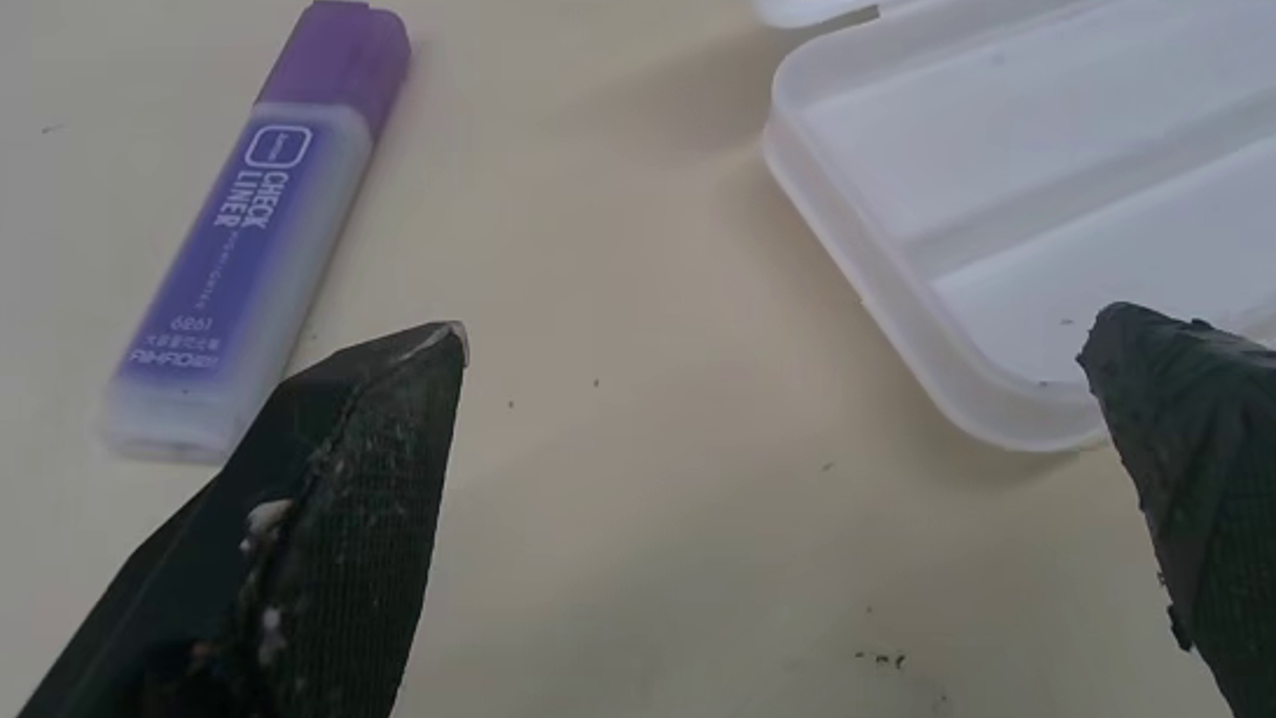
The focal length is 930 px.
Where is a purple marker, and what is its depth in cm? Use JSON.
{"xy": [204, 359], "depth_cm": 15.6}
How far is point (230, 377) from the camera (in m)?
0.156
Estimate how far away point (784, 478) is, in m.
0.154
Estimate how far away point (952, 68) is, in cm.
20.9
